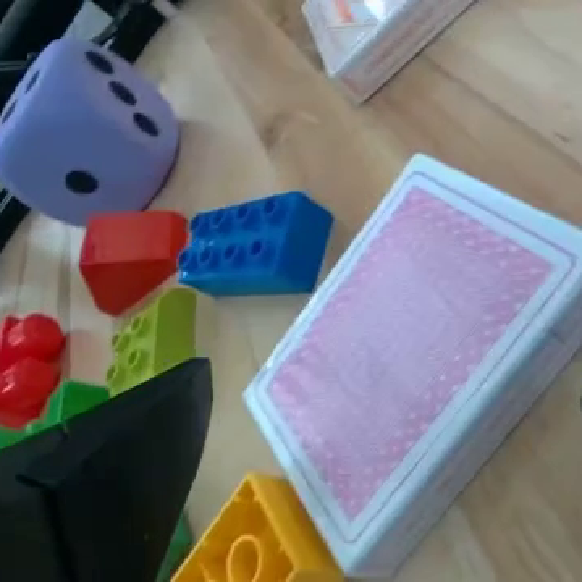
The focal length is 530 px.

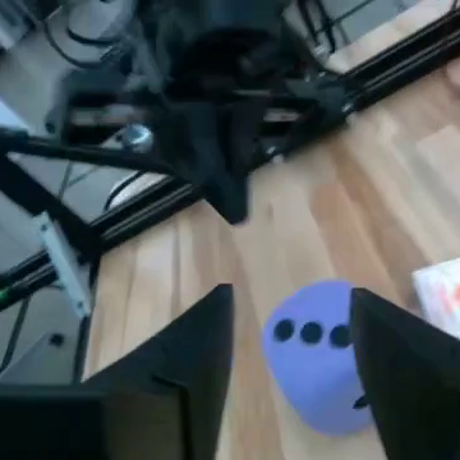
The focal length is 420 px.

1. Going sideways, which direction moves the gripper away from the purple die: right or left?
left
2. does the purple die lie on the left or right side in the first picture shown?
left
